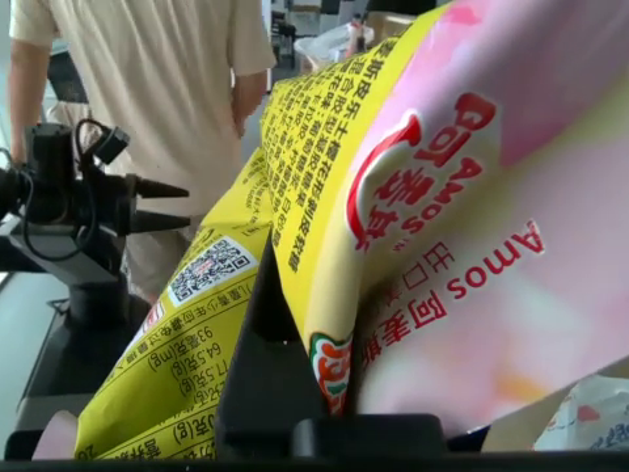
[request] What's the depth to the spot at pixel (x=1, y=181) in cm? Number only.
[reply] 48.4
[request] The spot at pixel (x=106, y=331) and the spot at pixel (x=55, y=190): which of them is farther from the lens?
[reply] spot at pixel (x=106, y=331)
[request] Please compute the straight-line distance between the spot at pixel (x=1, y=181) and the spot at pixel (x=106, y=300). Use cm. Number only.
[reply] 20.3
